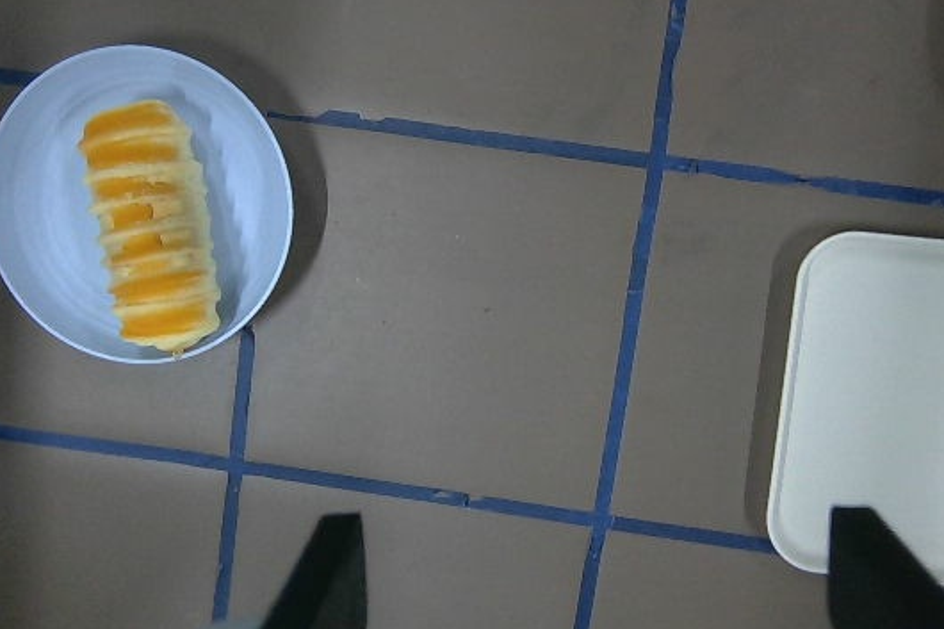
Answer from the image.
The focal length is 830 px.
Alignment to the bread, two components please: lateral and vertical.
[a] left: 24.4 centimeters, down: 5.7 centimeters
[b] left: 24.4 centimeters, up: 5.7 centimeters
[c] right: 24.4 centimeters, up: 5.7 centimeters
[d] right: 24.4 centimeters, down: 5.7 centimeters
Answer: [b]
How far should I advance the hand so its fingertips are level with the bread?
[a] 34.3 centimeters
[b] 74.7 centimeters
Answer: [a]
